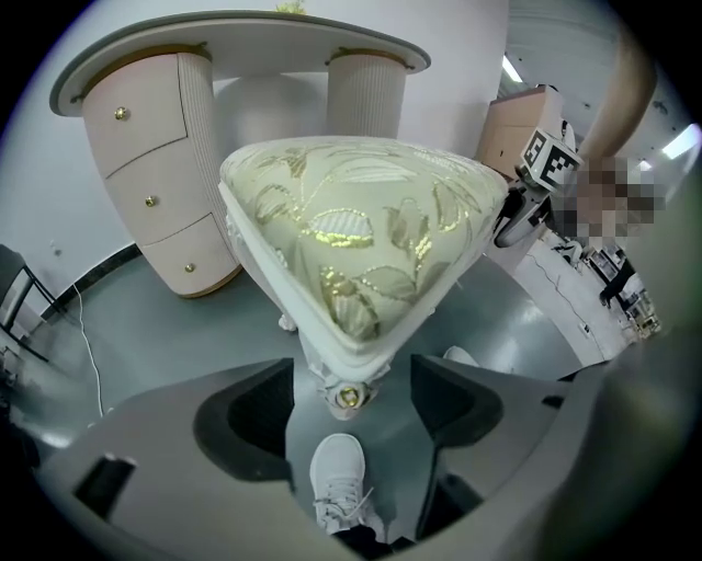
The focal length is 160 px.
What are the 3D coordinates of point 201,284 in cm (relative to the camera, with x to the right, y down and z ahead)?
(-51.6, 2.2, 44.8)

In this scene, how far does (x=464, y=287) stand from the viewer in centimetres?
57.8

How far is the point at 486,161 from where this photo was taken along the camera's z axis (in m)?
0.955

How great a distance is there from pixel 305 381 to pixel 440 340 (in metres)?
0.386

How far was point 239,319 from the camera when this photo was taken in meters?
0.434

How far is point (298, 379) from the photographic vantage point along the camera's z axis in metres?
0.350

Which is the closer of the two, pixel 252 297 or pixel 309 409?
pixel 309 409

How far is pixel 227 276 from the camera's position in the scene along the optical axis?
0.514m

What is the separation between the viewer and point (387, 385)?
0.357 metres

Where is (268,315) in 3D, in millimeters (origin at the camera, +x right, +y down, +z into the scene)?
(-252, 110, 455)

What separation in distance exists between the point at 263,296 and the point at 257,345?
164 mm

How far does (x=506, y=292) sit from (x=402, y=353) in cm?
58.5

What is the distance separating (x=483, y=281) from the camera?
1.994 ft

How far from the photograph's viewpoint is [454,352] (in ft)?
1.215

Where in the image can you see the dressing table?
[242,45]

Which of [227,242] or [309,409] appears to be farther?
[227,242]

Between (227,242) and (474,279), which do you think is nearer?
(227,242)

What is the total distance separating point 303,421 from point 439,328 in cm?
44.4
